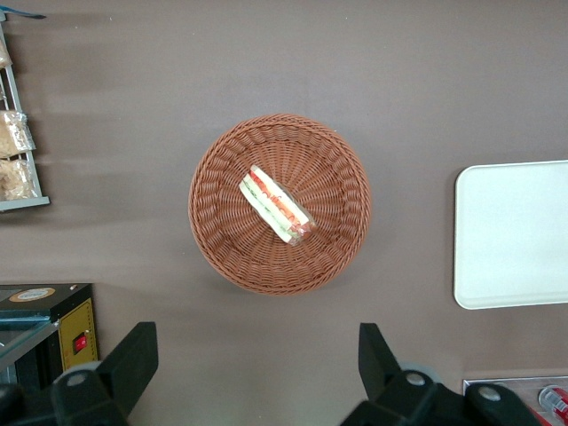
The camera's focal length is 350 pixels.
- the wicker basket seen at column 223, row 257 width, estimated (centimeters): 29.2
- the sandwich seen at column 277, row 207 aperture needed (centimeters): 5.3
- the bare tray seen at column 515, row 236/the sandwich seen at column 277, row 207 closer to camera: sandwich
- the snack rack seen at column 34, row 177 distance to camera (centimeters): 56.4
